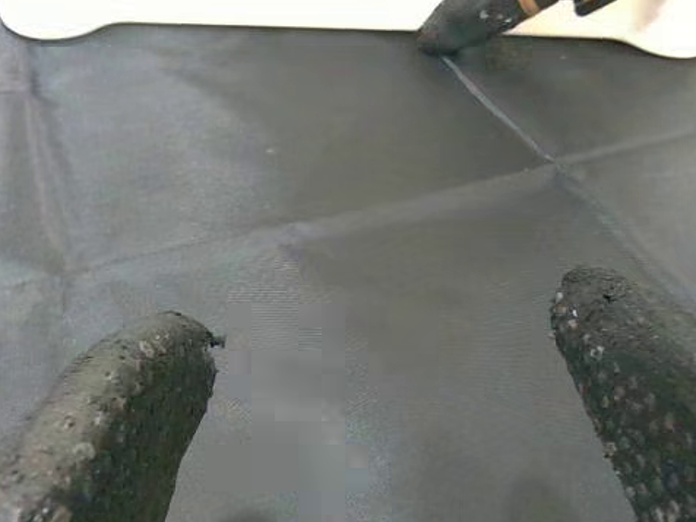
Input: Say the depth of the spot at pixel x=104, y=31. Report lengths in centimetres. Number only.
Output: 32.8
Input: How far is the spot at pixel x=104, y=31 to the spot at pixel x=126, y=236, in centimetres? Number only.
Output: 16.2
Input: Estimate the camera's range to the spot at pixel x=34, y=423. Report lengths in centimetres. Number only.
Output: 6.6
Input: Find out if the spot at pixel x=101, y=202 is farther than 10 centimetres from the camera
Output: Yes
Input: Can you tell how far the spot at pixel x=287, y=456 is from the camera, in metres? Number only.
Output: 0.181
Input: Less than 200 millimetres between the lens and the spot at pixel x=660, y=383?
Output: Yes
